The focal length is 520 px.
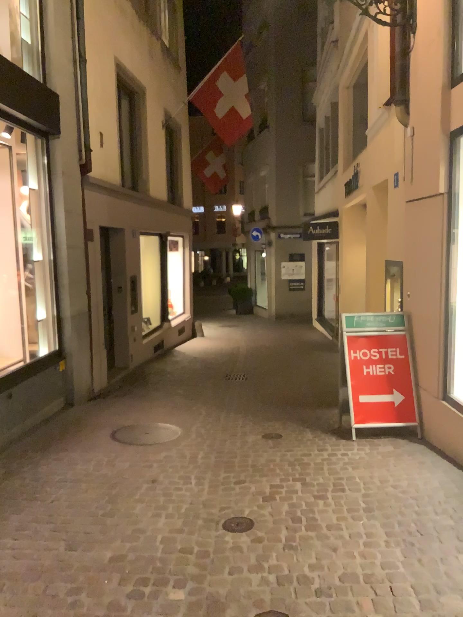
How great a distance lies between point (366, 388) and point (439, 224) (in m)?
1.62

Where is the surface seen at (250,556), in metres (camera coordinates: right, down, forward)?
(0.11, 1.42, 2.88)

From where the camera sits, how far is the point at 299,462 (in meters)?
4.21

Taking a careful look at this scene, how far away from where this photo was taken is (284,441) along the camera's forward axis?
4746mm

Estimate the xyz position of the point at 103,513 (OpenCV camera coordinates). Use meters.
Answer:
(-0.84, 1.40, 3.41)

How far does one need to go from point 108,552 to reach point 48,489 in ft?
3.44

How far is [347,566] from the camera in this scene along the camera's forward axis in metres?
2.73

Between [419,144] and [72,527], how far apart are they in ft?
12.9

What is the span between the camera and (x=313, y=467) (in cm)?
409

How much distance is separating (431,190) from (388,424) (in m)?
2.15

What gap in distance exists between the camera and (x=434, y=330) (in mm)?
4488

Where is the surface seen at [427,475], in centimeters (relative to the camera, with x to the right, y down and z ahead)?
(145, 128, 382)

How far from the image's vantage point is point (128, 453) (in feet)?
14.8

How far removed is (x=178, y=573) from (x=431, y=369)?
111 inches

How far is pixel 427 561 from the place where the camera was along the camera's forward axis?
274 cm

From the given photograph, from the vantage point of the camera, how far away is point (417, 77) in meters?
4.29

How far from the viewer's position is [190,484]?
3.86 metres
